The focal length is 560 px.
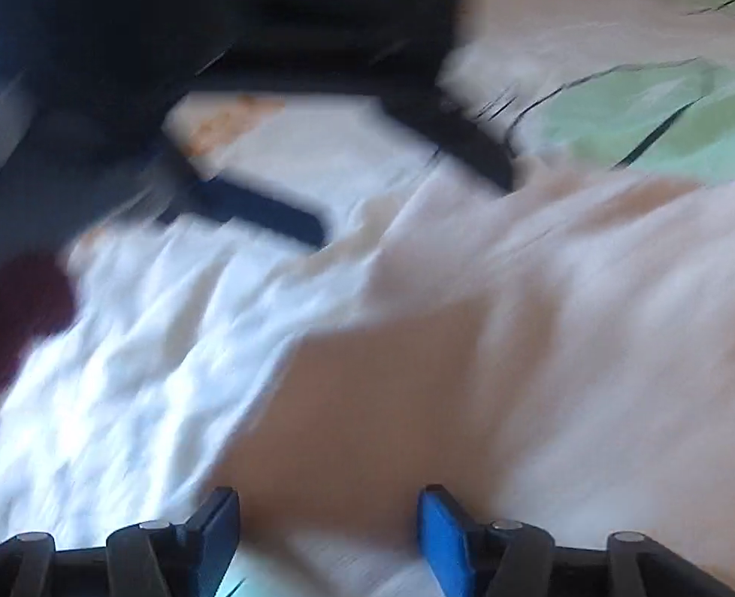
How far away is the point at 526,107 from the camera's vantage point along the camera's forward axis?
43.5cm

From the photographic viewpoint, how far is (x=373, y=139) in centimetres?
44.0

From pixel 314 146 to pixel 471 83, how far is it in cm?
16.7

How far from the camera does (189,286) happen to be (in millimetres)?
325

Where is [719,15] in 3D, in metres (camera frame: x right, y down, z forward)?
(0.455, -0.381, 0.554)

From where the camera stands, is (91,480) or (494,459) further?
(91,480)

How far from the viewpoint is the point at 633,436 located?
157 mm

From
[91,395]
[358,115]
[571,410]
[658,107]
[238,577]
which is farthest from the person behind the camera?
[358,115]

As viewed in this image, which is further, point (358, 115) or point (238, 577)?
point (358, 115)

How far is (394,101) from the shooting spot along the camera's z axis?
0.13 m

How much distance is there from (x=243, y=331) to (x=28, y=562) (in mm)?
205

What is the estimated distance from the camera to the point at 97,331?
314 millimetres

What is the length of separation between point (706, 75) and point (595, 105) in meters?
0.12

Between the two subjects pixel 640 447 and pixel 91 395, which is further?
pixel 91 395

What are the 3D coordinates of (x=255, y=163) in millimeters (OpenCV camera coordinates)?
(-96, -119, 474)

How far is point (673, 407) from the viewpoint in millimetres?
160

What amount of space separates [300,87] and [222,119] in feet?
1.74

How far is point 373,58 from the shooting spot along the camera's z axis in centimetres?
12.0

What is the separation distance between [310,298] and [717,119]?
30.8 centimetres

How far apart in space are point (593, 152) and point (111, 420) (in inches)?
12.48

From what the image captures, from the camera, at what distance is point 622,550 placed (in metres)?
0.08

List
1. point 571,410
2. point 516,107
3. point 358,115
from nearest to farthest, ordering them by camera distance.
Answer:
point 571,410
point 516,107
point 358,115

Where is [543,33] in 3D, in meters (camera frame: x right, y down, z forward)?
(0.206, -0.311, 0.580)
